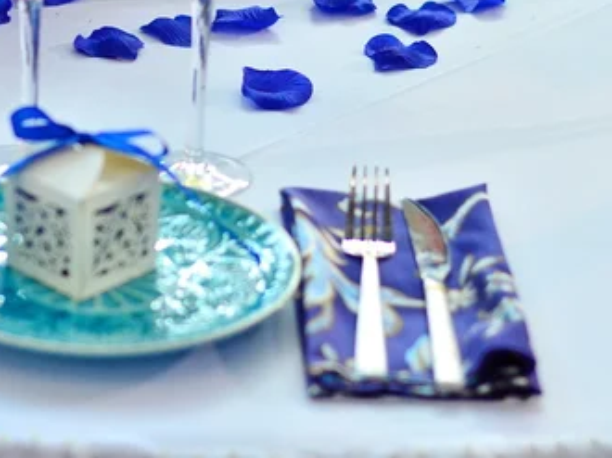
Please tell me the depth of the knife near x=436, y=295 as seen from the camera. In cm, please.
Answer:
~119.6cm
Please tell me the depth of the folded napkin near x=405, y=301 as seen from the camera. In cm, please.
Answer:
~119.6cm
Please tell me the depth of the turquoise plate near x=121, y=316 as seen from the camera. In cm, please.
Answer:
~116.2cm
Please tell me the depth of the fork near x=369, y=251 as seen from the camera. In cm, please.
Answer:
~123.3cm
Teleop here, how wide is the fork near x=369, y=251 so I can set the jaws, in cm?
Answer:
~2.2cm
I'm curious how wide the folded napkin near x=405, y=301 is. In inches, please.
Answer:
~3.7in
